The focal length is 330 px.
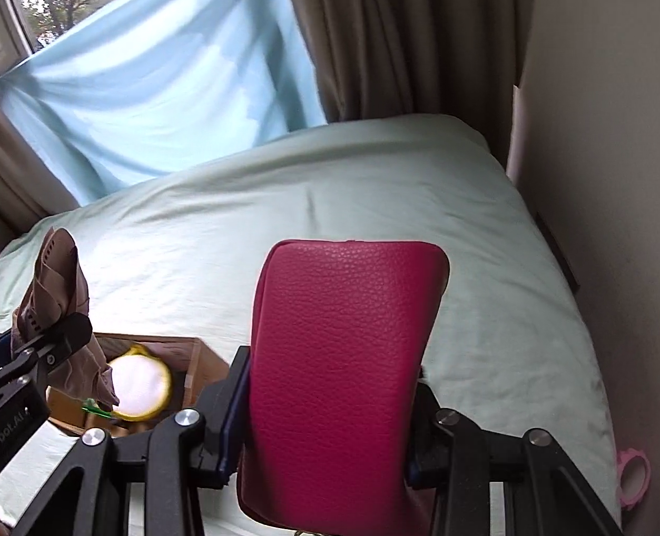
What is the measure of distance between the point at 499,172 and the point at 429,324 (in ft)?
1.99

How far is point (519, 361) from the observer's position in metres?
0.36

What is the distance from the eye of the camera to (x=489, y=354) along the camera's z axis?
0.38 metres

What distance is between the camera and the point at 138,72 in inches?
28.98

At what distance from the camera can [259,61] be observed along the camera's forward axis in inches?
30.99

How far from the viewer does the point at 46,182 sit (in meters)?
0.87

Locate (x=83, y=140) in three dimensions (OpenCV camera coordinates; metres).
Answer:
(-0.916, -0.488, 0.878)

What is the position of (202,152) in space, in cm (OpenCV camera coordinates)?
(-43.4, -40.0, 99.9)

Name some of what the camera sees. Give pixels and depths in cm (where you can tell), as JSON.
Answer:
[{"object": "pouch", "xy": [345, 377], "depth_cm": 8.3}, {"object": "bed", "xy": [366, 177], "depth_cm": 62.5}, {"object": "straps", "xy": [55, 283]}, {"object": "blue sheet", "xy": [166, 88], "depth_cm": 79.7}, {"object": "box", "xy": [197, 361], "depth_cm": 35.7}]

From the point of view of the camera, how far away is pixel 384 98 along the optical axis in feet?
2.33

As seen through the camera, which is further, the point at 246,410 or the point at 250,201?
the point at 250,201

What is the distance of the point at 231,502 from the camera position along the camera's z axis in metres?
0.32

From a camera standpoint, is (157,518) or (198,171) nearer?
(157,518)

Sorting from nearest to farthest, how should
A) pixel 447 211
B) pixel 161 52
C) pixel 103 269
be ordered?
1. pixel 447 211
2. pixel 103 269
3. pixel 161 52

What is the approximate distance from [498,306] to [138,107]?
112.2 cm

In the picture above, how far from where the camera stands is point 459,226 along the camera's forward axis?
509 mm

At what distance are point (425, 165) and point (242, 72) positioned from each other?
24.22 inches

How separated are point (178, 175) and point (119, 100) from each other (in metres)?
0.44
